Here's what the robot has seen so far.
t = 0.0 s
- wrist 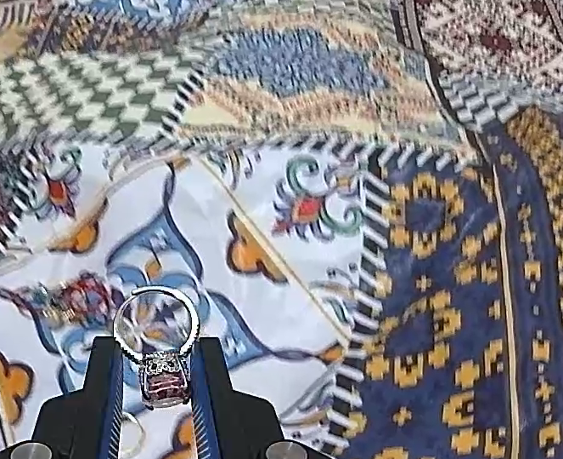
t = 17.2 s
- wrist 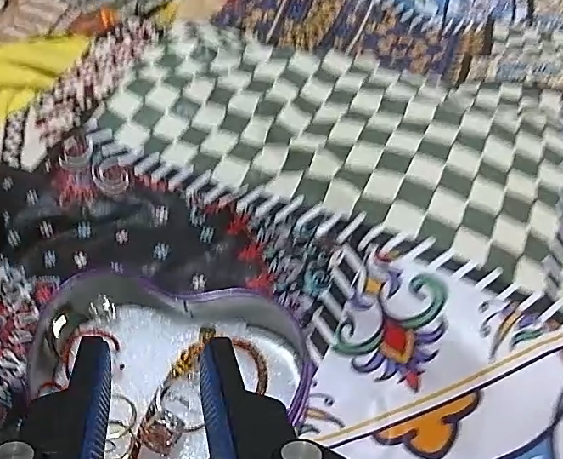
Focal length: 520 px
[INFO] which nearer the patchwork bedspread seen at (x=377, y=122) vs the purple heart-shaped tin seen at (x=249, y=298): purple heart-shaped tin
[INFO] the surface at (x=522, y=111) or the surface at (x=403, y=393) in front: surface at (x=403, y=393)
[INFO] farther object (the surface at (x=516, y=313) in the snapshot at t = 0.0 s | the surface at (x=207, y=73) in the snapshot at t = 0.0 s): surface at (x=207, y=73) in the snapshot at t = 0.0 s
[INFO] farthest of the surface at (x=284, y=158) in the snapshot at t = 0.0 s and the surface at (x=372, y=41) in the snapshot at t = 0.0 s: surface at (x=372, y=41) in the snapshot at t = 0.0 s
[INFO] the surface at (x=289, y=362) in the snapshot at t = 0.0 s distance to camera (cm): 22
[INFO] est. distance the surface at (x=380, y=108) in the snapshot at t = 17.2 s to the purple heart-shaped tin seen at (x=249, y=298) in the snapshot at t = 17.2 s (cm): 13
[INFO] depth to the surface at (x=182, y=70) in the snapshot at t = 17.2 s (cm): 29
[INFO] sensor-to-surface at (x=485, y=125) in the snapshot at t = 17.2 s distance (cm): 24
